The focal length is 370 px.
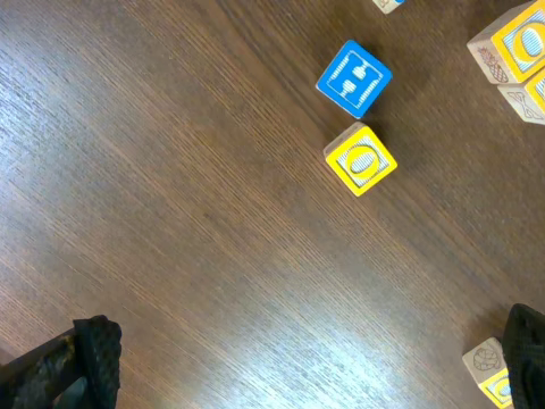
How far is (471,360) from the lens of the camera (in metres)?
0.269

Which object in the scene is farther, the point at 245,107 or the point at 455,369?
the point at 455,369

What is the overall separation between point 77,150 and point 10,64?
6.3cm

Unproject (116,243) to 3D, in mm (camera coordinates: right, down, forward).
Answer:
(-110, 28, 271)

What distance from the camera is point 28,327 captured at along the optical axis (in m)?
0.299

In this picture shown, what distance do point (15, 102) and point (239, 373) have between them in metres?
0.247

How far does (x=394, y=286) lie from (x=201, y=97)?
18.5cm

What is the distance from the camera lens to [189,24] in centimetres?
22.3

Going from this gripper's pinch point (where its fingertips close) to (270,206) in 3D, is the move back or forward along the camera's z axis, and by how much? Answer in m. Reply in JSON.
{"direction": "forward", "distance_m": 0.157}

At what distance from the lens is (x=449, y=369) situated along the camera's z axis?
0.911ft

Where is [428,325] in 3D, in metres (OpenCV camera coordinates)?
(0.117, 0.091, 0.268)

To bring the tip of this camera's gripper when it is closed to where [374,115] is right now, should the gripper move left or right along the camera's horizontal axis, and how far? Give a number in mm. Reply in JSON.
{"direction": "right", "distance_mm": 58}

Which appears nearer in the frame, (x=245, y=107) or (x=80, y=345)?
(x=80, y=345)

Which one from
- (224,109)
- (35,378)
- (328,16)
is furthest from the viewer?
(224,109)

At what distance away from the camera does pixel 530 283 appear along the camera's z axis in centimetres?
25.1

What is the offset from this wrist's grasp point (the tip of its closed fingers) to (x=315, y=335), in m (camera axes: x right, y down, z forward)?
(0.026, 0.066, 0.184)

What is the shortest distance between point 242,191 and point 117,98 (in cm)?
9.8

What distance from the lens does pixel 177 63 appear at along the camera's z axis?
23.1cm

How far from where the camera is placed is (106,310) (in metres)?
0.288

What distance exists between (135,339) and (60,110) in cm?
17.4

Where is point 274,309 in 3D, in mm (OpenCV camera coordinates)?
(2, 78, 275)

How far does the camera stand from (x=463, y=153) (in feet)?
0.755

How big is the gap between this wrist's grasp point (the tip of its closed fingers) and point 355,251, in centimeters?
17.0

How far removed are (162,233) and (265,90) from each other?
0.398ft

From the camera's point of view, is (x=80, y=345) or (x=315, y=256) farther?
(x=315, y=256)

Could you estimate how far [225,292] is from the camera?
0.901 feet

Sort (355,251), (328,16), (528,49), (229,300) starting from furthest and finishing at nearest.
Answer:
1. (229,300)
2. (355,251)
3. (328,16)
4. (528,49)
